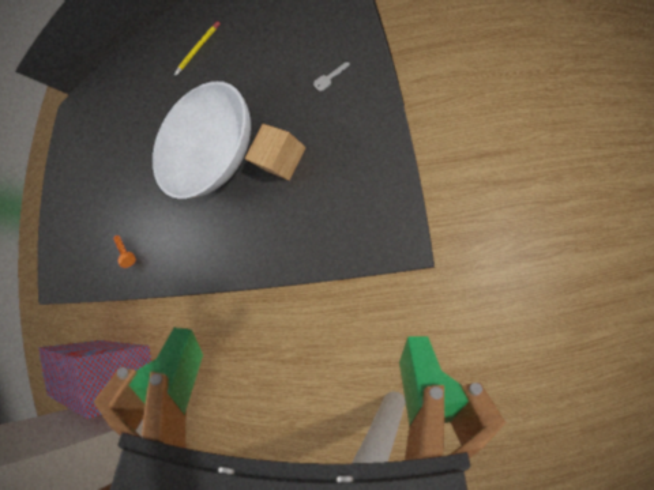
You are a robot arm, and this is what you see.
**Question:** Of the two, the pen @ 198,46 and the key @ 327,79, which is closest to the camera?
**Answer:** the key

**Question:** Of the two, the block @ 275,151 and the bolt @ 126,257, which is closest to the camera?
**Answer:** the block

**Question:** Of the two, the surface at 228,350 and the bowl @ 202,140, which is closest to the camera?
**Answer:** the bowl @ 202,140

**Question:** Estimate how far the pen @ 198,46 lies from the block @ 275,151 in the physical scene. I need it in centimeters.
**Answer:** 32.7 centimeters

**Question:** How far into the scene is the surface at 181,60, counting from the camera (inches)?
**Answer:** 18.1 inches

